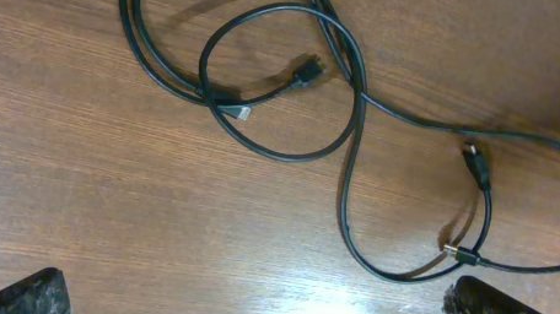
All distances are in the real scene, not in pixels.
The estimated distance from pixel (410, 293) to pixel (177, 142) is 270 mm.
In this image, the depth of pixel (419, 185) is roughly 380 mm.
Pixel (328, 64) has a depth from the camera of 335 mm.
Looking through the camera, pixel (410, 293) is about 398 mm away.
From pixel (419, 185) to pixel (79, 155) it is 295 mm.
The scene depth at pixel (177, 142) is 310 mm.
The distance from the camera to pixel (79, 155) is 291 mm.
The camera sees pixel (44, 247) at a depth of 294 mm.
